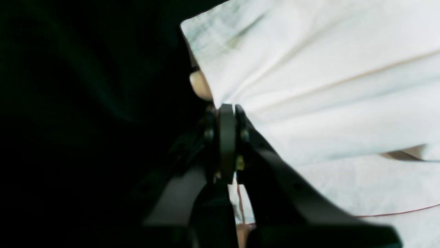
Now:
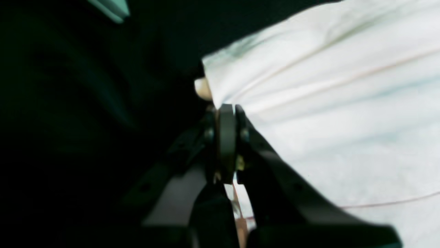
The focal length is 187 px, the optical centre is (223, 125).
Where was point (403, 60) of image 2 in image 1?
[433, 53]
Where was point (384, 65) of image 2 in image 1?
[412, 57]
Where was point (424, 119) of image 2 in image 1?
out of view
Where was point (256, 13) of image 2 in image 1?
out of view
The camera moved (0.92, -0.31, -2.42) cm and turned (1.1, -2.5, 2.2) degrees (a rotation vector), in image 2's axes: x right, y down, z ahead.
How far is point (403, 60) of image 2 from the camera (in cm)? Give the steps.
Match in image 1: (433, 53)
Lens distortion: too large to triangulate
Depth ≈ 15.6 cm
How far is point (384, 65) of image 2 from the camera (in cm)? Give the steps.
Match in image 1: (412, 57)
Lens distortion: small
With the camera's turn undone = (412, 57) rotated by (-1.1, 2.5, -2.2) degrees = (425, 50)
Disparity in x = 425 - 384 = 41 px
Pixels from centre = 425 - 223 = 202 px
Depth = (focal length · move right - pixels from centre · move ahead) / disparity = (187 · 0.92 - 202 · (-2.42)) / 41 = (172.04 - (-488.84)) / 41 = 660.88 / 41 = 16.1 cm
